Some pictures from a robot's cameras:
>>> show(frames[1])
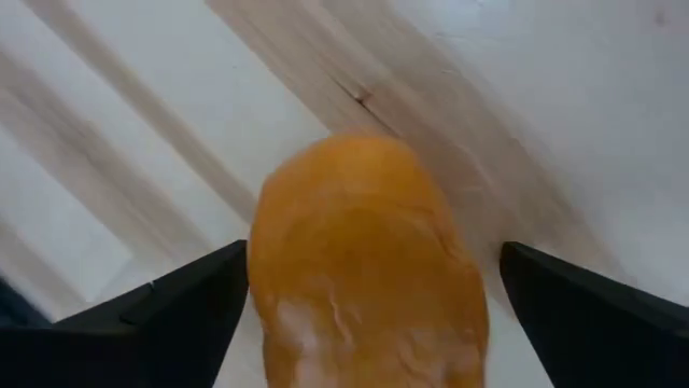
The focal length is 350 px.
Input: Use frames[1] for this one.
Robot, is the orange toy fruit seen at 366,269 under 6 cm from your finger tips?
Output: Yes.
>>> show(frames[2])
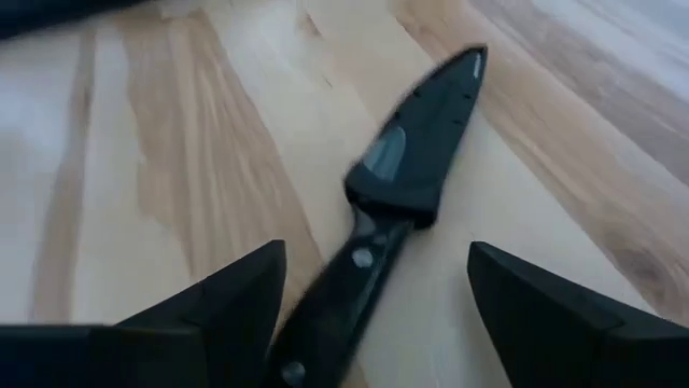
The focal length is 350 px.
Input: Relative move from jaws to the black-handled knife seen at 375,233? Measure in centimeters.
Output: left by 0.1 / up by 0.5 / forward by 0.5
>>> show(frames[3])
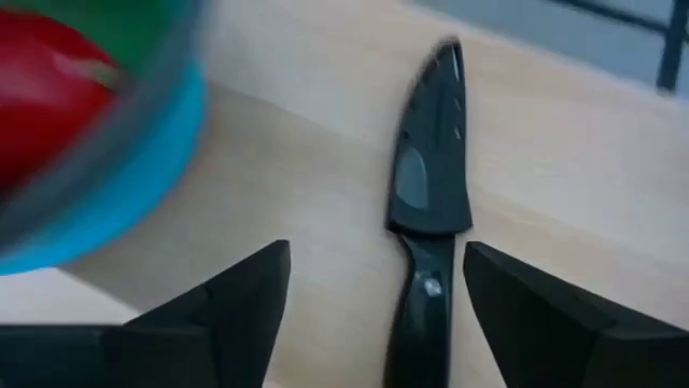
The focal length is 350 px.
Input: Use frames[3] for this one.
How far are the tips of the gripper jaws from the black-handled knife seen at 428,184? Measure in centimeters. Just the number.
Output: 19.3
